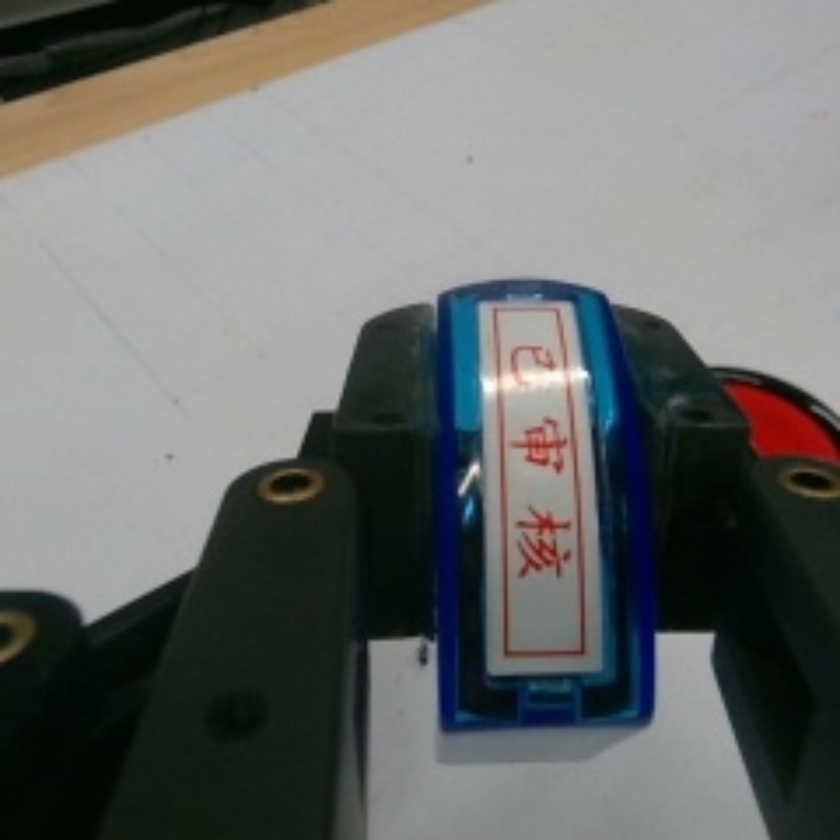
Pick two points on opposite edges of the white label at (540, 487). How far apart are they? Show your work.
Real size ~ 1.3 cm
Edge pixels: (485, 489), (594, 486)
Size in pixels = sqrt((594 - 485)**2 + (489 - 486)**2) = 109 px
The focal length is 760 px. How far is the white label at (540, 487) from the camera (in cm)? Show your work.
Depth = focal length * real size / size in pixels = 760 * 1.3 / 109 = 9.1 cm
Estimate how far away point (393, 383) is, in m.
0.090
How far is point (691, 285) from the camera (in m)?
0.268
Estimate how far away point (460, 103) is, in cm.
34.4
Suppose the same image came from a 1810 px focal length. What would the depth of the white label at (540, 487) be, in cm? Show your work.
Depth = focal length * real size / size in pixels = 1810 * 1.3 / 109 = 21.6 cm
